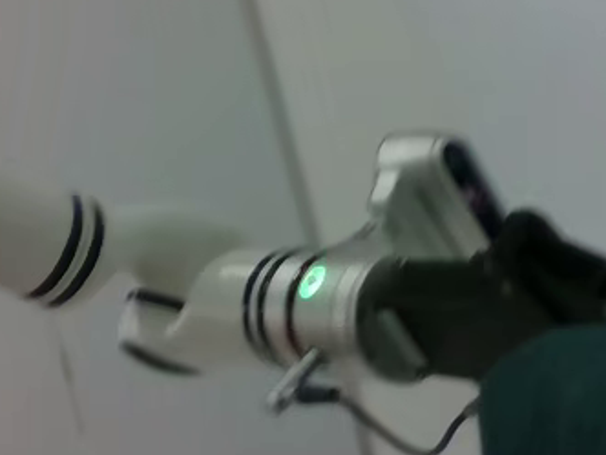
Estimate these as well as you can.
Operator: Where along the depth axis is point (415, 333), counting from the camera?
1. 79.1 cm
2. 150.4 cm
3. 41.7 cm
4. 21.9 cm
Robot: 3
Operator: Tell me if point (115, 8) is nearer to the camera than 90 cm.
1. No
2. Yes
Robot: 1
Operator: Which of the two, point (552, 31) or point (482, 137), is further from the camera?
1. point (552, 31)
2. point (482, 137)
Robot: 2
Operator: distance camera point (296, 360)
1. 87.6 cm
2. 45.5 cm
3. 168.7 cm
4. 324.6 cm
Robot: 2
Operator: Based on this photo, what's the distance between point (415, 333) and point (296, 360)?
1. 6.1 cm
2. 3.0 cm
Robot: 1
